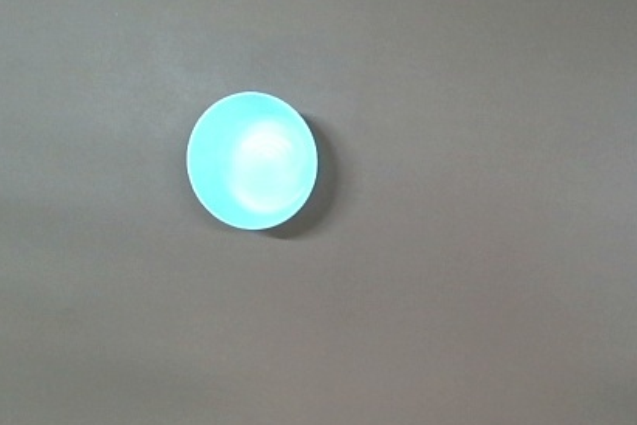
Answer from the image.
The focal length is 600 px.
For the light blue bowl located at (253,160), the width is 11.9 cm.
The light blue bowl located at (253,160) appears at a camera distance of 57.1 cm.
